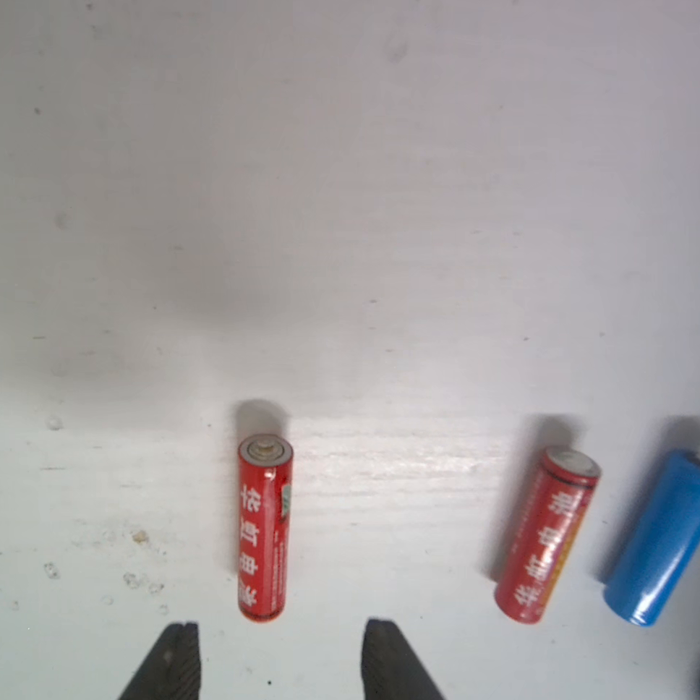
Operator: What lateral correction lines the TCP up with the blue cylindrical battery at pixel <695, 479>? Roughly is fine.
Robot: 10 centimeters to the right
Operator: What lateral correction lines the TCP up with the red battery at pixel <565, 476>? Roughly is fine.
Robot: 7 centimeters to the right
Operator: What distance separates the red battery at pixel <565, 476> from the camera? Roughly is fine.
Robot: 12 centimeters
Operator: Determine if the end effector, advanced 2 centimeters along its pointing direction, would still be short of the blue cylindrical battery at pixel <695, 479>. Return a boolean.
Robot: True
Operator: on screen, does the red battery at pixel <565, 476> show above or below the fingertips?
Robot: Above
